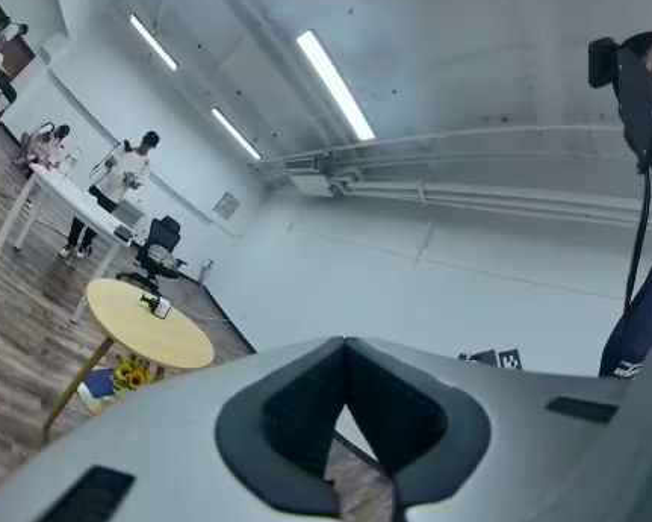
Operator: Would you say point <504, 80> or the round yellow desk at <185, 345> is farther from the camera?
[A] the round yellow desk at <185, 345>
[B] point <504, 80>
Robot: [B] point <504, 80>
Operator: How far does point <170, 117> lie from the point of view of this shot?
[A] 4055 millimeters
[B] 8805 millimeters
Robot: [A] 4055 millimeters
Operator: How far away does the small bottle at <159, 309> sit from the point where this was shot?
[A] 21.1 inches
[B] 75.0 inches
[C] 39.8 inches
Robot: [C] 39.8 inches
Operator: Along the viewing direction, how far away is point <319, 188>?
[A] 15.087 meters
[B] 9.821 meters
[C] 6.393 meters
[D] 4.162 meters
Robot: [D] 4.162 meters
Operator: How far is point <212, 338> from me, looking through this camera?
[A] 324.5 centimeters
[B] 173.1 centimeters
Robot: [A] 324.5 centimeters
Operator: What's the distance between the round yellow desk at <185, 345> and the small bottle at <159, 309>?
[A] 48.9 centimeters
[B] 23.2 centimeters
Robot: [B] 23.2 centimeters
